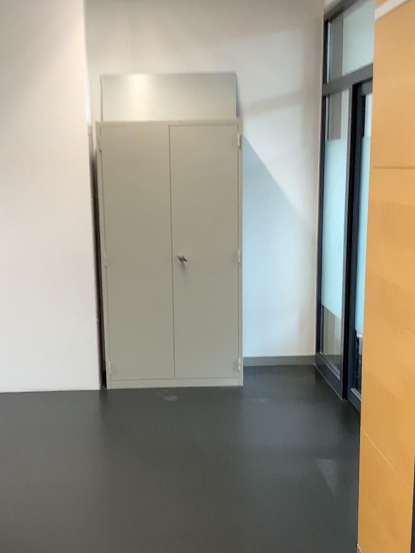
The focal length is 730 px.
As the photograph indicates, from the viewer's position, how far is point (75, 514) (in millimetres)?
3323

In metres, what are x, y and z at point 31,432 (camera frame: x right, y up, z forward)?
(-1.08, -0.95, 4.38)

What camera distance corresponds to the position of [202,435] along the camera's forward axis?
4347 mm

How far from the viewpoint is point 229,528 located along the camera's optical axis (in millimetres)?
3211

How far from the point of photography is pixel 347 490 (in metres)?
3.57

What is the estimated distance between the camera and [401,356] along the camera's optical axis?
246cm

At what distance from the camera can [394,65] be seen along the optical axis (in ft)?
7.96

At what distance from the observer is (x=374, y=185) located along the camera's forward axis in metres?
2.65

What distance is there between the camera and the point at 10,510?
3.35 metres

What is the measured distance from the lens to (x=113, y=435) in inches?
171
